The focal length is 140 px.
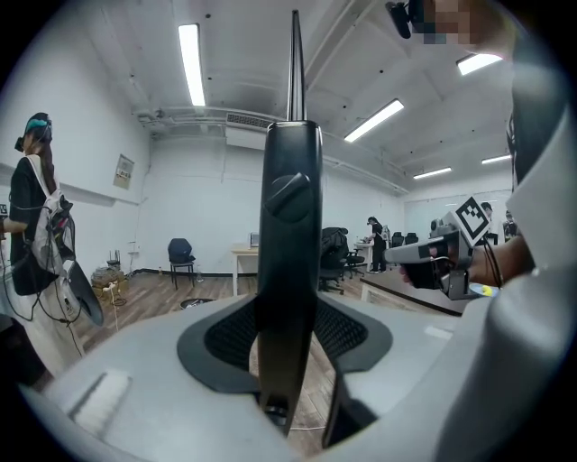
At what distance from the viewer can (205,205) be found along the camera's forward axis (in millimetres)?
2676

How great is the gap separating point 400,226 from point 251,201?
6.097m

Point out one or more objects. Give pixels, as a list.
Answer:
- round knob [291,195]

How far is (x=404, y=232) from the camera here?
15.641ft

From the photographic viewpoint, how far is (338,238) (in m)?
2.296

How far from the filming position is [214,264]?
9.026 ft

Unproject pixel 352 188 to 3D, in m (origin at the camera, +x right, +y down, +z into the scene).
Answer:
(2.075, -1.286, 3.944)

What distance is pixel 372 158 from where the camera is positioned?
13.156 ft

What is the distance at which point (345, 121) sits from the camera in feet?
8.760

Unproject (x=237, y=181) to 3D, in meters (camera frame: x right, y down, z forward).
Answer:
(-1.107, -1.071, 2.902)

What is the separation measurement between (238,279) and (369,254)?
11.594ft

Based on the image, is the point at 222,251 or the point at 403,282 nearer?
the point at 403,282

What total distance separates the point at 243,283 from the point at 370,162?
5.224 metres

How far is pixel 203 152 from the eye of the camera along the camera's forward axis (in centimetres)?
259.7

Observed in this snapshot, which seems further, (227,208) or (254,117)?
(227,208)

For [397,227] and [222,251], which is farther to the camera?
[397,227]

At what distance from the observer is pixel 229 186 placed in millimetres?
2844

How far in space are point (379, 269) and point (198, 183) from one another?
17.303ft
